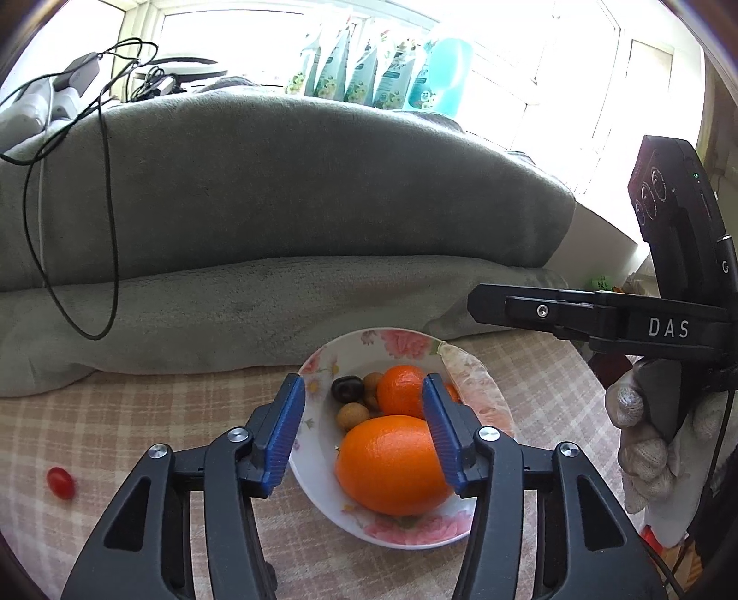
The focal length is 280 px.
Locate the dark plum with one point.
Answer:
(346, 388)

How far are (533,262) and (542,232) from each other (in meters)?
0.053

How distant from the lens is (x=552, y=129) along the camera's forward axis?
103.6 cm

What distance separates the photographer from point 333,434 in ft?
0.609

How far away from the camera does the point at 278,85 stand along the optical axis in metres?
0.660

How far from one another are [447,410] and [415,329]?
0.179m

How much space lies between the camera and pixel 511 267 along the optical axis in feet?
1.105

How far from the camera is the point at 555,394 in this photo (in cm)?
27.7

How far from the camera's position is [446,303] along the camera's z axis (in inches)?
10.99

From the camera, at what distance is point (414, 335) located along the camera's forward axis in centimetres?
25.0

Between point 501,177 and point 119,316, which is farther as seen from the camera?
point 501,177

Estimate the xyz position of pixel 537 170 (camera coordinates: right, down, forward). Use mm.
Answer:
(217, -171, 277)

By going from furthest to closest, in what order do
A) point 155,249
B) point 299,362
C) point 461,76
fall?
1. point 461,76
2. point 299,362
3. point 155,249

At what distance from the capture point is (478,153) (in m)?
0.220

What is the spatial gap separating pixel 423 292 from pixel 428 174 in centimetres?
11.0

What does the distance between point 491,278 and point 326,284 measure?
18.9 centimetres

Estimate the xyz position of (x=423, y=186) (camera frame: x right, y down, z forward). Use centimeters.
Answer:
(5.1, -10.4, 22.5)

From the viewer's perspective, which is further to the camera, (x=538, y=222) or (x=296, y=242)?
(x=538, y=222)
